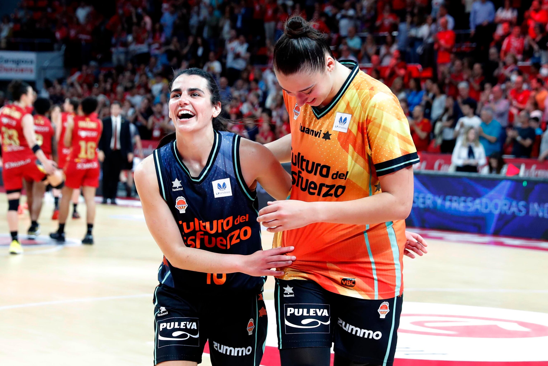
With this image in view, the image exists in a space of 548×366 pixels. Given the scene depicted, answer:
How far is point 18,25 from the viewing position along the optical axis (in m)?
23.8

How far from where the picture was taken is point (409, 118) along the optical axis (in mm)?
12555

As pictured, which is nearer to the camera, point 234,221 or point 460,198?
point 234,221

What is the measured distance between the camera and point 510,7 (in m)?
12.8

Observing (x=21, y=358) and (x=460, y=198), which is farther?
(x=460, y=198)

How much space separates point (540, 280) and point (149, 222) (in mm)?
5477

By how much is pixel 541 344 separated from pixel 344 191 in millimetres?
2565

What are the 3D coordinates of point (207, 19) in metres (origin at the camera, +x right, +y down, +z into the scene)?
(-1.90, -4.64, 18.84)

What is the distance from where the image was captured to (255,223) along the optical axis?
3.04 m

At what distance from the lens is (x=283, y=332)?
9.01 feet

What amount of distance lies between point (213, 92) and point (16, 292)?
391 cm

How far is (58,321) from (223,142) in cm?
278

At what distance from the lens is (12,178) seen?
823cm

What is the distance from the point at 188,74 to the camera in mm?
2973

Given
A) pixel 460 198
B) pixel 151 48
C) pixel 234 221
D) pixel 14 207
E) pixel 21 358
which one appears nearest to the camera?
pixel 234 221

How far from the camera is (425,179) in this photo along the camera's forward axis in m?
10.8

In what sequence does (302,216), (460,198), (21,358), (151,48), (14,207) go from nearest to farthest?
1. (302,216)
2. (21,358)
3. (14,207)
4. (460,198)
5. (151,48)

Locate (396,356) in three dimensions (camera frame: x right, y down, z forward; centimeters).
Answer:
(76, 108, 415)

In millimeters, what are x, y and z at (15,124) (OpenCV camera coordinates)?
(-3258, -731, 8352)

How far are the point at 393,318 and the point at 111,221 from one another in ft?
30.3

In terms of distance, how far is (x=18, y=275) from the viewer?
6801mm

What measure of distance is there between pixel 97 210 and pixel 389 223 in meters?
10.9

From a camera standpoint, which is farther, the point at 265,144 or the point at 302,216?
the point at 265,144
